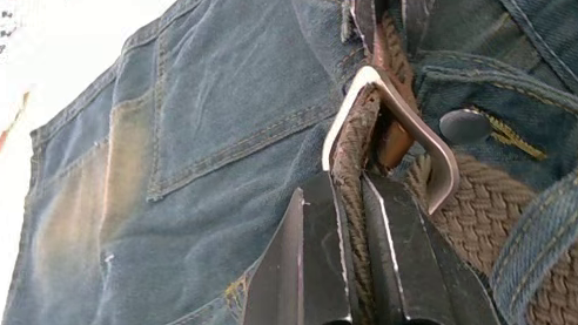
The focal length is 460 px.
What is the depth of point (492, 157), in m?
0.155
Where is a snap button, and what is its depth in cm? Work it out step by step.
Location: (462, 126)
Edge pixels: (439, 126), (490, 126)
Size in pixels = 490 - 439 = 51 px
Physical size ~ 1.7 cm
Depth = focal length * physical size / size in pixels = 460 * 1.7 / 51 = 15.3 cm
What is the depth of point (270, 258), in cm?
7.2
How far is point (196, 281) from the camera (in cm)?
24.1
